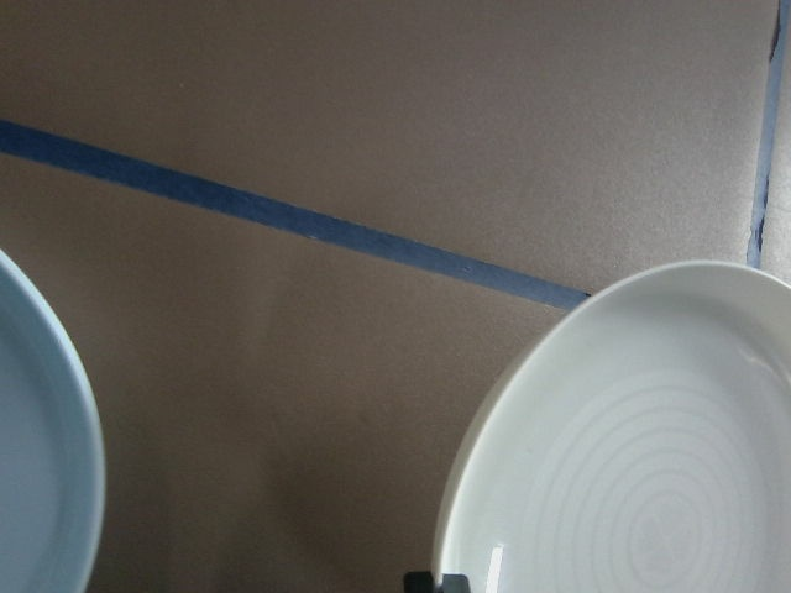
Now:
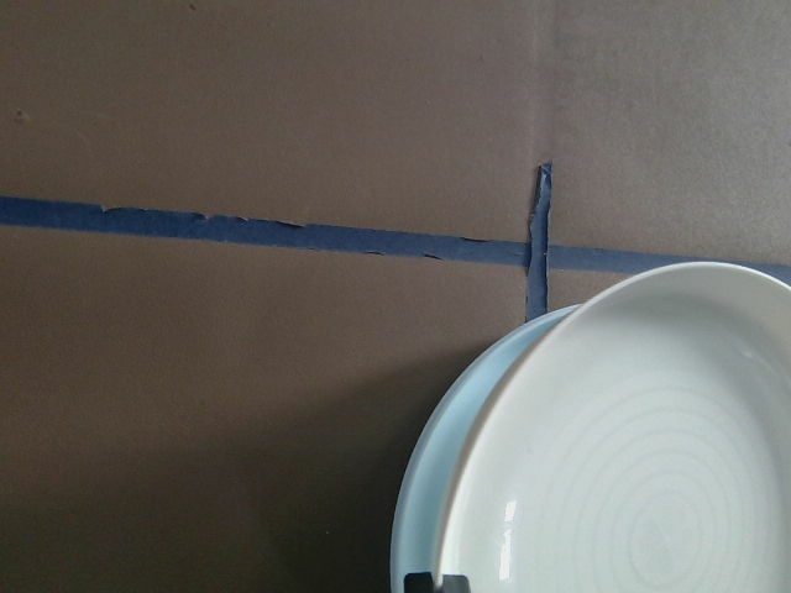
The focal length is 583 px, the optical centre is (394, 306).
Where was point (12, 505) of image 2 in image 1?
out of view
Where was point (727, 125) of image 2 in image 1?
out of view
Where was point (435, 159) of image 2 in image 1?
out of view
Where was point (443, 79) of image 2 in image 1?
out of view
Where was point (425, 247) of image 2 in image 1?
out of view
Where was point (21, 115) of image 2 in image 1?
out of view
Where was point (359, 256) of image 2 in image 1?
out of view
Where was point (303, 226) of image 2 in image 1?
out of view
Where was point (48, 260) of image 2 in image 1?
out of view
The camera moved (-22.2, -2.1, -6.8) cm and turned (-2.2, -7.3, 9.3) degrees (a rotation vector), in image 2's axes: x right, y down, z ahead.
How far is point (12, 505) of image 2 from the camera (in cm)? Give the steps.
In image 1: out of view, so can't triangulate
Depth ≈ 18.9 cm
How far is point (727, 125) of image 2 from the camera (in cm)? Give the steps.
In image 1: out of view, so can't triangulate
Depth ≈ 27.0 cm
